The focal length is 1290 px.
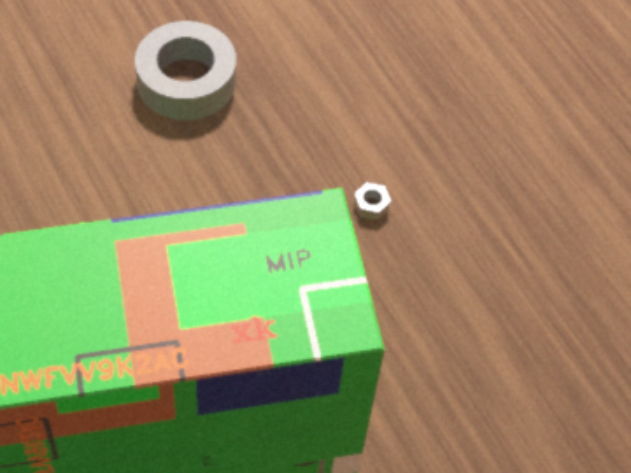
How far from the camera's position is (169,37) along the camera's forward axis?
0.71 metres

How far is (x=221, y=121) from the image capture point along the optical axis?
705mm

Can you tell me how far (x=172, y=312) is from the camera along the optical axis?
39.1 centimetres

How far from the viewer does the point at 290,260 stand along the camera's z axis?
40.3 centimetres

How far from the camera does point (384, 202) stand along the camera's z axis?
2.205ft

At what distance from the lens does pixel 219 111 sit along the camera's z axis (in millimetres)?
709

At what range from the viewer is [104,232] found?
405mm

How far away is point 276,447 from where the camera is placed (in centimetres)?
43.4
